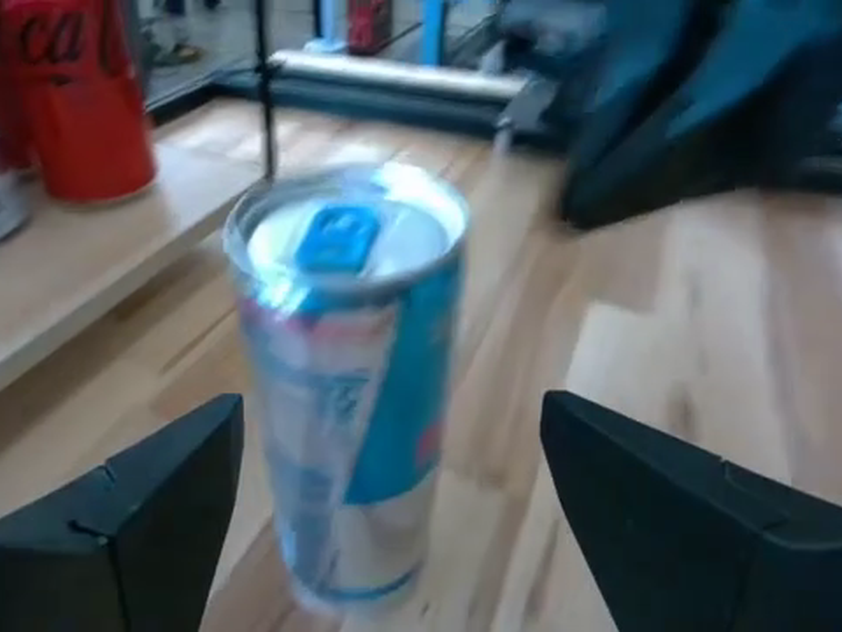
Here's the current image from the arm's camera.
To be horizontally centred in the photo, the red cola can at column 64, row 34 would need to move right.
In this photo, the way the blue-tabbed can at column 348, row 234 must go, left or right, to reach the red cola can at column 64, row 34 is left.
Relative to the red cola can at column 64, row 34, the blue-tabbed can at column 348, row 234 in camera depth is closer.
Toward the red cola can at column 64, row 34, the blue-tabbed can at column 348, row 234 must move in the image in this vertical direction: up.
